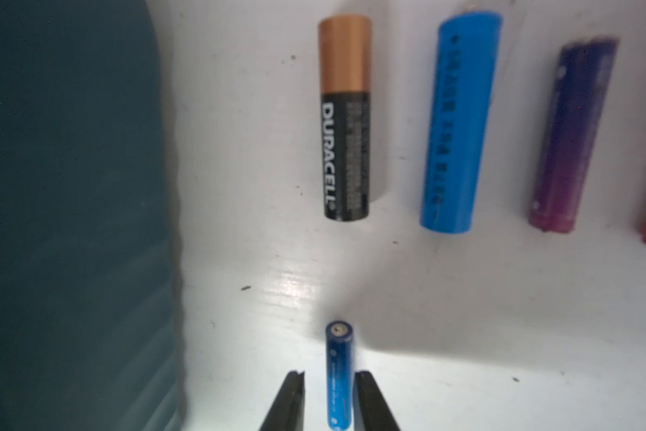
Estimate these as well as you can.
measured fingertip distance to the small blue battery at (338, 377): 7 mm.
